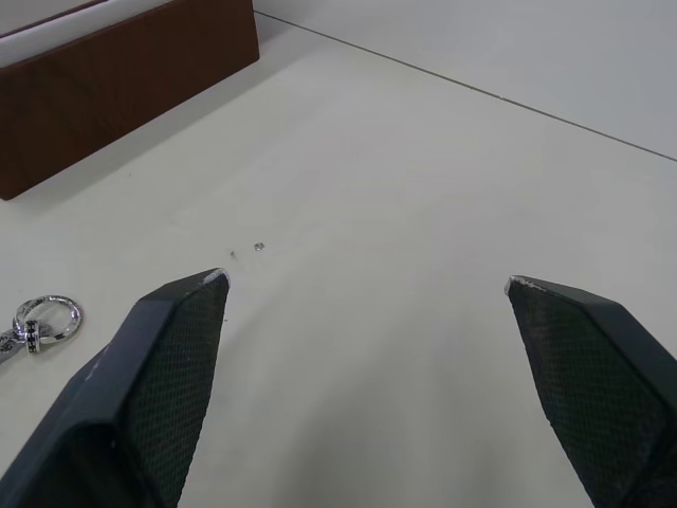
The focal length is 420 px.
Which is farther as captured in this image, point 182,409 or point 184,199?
point 184,199

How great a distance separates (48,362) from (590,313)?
0.515 ft

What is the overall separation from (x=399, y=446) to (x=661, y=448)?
0.07 meters

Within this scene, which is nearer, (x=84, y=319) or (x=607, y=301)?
(x=607, y=301)

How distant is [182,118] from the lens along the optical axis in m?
0.23

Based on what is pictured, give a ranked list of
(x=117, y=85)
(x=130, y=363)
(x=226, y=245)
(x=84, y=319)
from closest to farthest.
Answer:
(x=130, y=363) < (x=84, y=319) < (x=226, y=245) < (x=117, y=85)

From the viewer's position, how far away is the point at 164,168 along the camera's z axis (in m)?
0.20

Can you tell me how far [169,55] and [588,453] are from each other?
0.24 m

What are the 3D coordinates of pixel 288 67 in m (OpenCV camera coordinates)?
(-0.030, -0.119, 0.261)

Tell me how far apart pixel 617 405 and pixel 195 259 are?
0.470 ft

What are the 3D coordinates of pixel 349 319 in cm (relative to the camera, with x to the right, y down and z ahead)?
(0.5, 2.3, 14.5)

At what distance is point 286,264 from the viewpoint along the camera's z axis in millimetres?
163

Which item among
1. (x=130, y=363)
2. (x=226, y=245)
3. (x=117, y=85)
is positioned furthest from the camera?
(x=117, y=85)

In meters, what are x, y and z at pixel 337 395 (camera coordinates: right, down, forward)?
(0.001, 0.043, 0.125)

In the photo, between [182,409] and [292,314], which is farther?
[292,314]

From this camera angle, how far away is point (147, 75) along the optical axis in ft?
0.69

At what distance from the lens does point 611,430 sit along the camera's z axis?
2.58 inches

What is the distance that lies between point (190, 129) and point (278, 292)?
0.12 metres

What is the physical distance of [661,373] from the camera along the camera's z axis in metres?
0.06

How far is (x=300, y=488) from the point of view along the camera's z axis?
0.344 ft

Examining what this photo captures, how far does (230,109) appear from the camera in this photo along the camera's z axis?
0.23m

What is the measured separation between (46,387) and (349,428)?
0.320 ft

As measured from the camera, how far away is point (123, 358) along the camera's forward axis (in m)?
0.06
